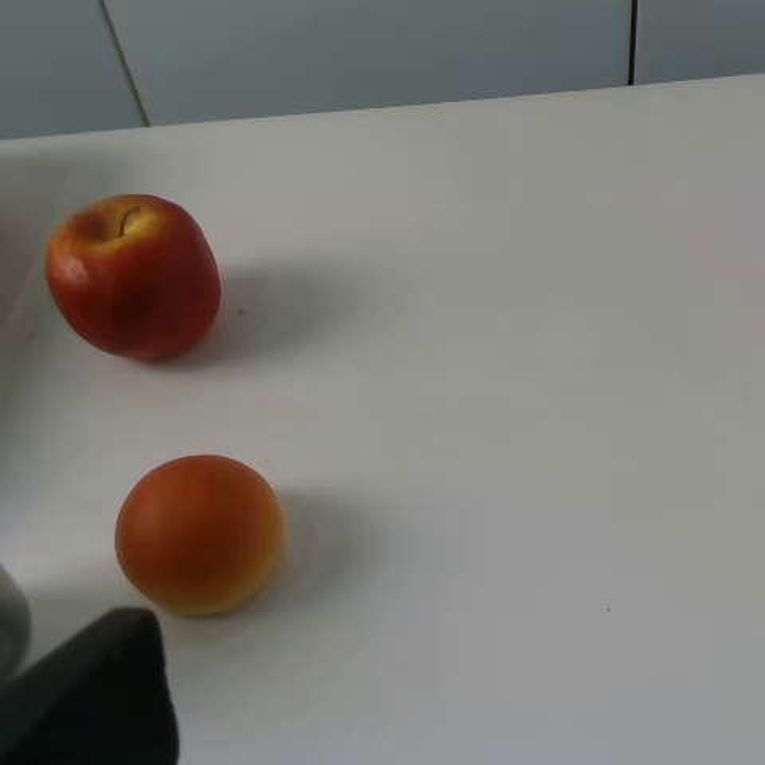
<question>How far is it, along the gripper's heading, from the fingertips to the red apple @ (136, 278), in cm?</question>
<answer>36.6 centimetres</answer>
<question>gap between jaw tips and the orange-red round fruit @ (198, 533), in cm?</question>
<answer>29.9 centimetres</answer>
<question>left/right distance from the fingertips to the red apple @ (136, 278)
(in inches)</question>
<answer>left by 6.9 inches</answer>
